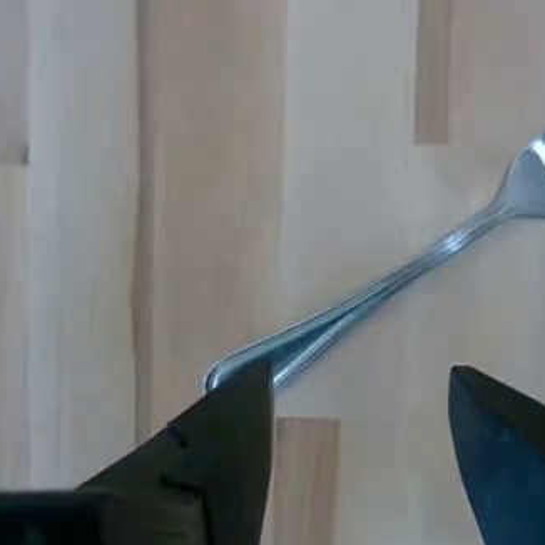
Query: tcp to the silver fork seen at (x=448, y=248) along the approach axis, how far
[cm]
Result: Approx. 8.3 cm.
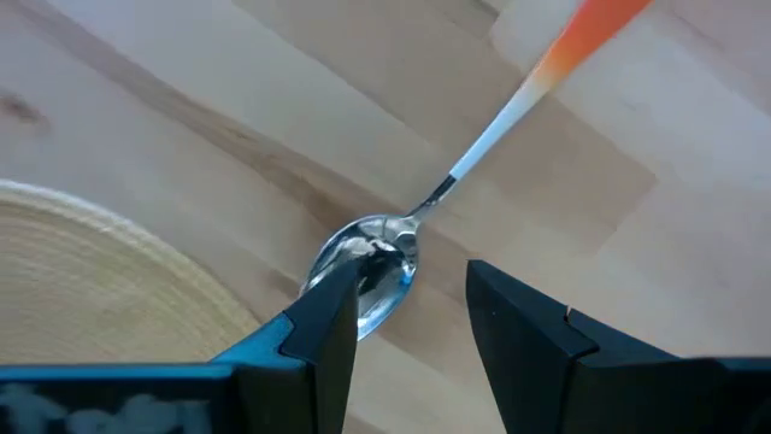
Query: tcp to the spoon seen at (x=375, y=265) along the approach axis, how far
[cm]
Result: Approx. 5.5 cm.
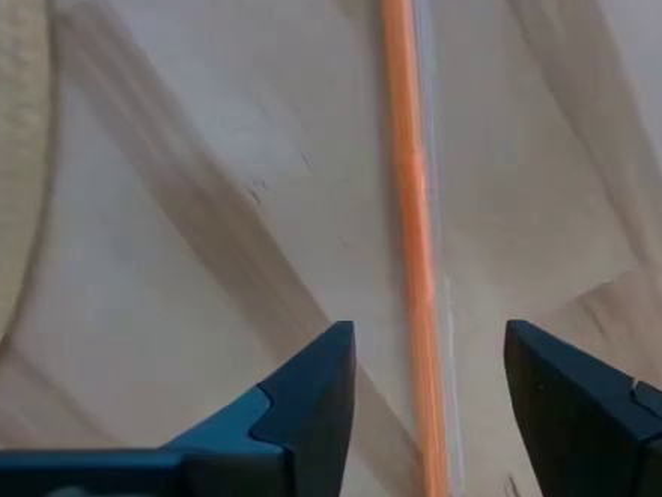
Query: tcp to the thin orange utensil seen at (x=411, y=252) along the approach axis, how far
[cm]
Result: Approx. 3.1 cm.
